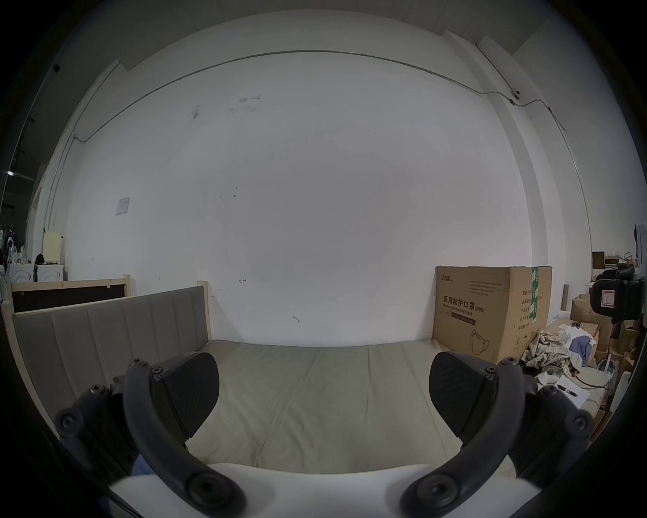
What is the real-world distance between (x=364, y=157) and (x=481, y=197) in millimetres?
1051

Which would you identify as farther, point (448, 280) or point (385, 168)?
point (385, 168)

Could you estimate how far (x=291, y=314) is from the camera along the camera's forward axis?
1.112m

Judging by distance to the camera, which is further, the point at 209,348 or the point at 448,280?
the point at 448,280

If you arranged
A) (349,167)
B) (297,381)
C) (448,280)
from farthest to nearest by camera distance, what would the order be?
(349,167)
(448,280)
(297,381)

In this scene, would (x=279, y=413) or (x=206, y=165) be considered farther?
(x=206, y=165)

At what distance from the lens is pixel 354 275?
3.725 feet

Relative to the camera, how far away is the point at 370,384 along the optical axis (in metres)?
0.666

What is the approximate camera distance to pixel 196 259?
1.095 meters

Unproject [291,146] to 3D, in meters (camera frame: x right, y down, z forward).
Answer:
(-0.222, -0.773, 1.145)

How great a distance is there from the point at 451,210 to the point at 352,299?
3.170ft

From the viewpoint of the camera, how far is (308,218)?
1.135 m

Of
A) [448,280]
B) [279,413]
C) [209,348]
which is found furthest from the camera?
[448,280]

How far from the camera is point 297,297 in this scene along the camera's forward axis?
3.666 ft

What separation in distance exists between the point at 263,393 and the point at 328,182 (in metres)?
1.169

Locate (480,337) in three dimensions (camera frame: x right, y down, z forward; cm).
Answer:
(77.0, 38.4, 68.5)

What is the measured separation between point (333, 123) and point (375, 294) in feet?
4.050

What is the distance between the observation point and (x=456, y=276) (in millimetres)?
945

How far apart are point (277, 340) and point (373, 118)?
1715mm

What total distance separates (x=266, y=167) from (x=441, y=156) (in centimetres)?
132.1

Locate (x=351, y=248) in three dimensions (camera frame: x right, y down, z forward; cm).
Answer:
(16.5, -6.6, 114.0)

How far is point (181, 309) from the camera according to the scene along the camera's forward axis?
79.0cm

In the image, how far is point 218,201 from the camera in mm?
1113
